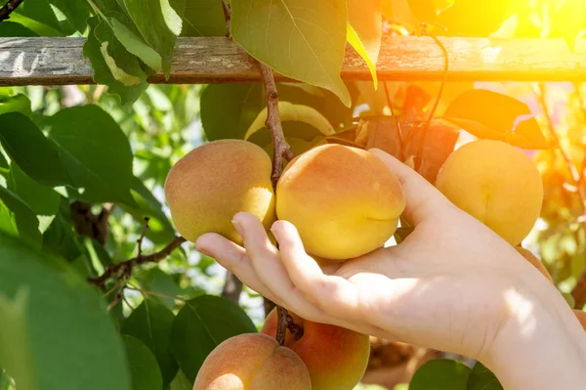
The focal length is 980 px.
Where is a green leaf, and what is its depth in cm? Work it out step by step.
Location: (496, 118)
Endpoints: (451, 103), (550, 145)
Size in the image = sqrt((550 - 451)^2 + (145 - 103)^2) = 108 px
Real size: about 5.5 cm
Depth = focal length * real size / size in the image = 980 * 5.5 / 108 = 49.9 cm
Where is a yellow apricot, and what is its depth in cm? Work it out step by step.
Location: (340, 200)
Endpoints: (278, 181), (397, 220)
Size in the image = sqrt((397 - 278)^2 + (220 - 181)^2) = 125 px
Real size: about 5.0 cm
Depth = focal length * real size / size in the image = 980 * 5.0 / 125 = 39.2 cm
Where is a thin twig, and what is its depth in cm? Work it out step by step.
Location: (437, 101)
Endpoints: (418, 168), (444, 46)
Size in the image = sqrt((444 - 418)^2 + (168 - 46)^2) = 125 px
Real size: about 6.1 cm
Depth = focal length * real size / size in the image = 980 * 6.1 / 125 = 47.8 cm
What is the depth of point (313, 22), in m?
0.41
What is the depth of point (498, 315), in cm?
39.1
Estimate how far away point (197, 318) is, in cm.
55.3
